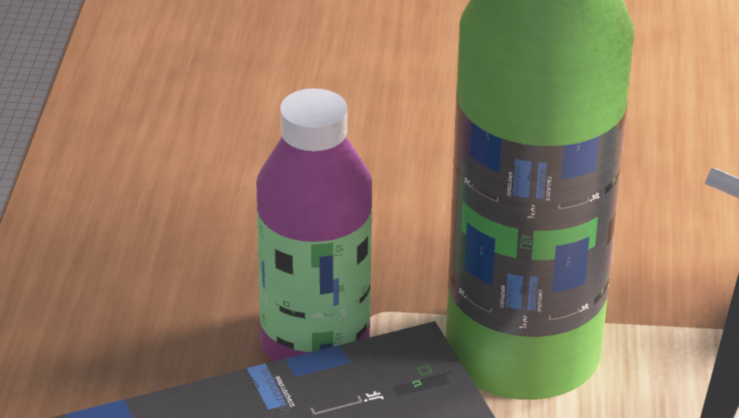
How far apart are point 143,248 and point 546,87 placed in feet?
0.934

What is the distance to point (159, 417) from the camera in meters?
0.986

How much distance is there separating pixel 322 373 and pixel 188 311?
100 mm

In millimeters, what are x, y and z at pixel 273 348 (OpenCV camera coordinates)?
(-46, 67, 1045)

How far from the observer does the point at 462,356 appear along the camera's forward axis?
3.400ft

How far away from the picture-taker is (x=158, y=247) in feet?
3.671

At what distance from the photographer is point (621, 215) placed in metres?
1.144

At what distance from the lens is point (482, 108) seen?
3.089ft

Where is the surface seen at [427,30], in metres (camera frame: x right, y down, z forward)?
(0.034, -0.105, 1.279)

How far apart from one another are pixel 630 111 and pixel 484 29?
30.8cm

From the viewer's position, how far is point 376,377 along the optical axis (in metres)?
1.009

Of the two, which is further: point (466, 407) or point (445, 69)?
point (445, 69)

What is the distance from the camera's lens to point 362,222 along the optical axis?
1002 mm

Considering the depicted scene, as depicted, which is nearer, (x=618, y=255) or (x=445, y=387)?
(x=445, y=387)

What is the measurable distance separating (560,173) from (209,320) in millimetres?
217

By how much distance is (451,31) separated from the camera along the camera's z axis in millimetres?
1278

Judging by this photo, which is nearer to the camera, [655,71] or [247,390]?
[247,390]
